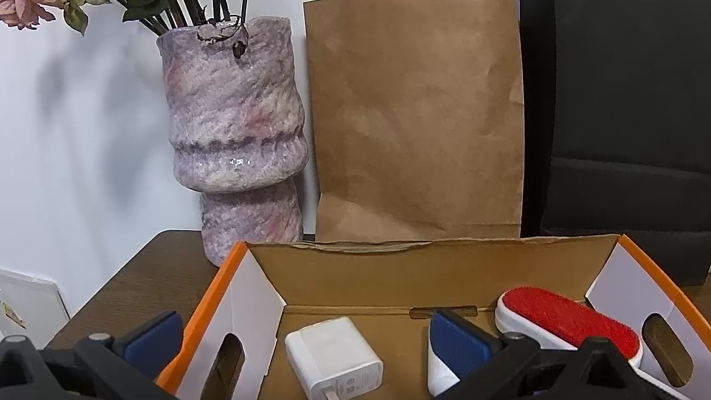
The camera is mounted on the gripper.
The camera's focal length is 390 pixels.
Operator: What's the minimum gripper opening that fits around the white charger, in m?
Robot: 0.051 m wide.
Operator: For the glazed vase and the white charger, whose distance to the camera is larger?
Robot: The glazed vase is deeper.
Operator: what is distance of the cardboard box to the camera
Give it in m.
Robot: About 0.288 m from the camera.
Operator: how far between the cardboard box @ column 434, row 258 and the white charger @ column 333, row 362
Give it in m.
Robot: ~0.116 m
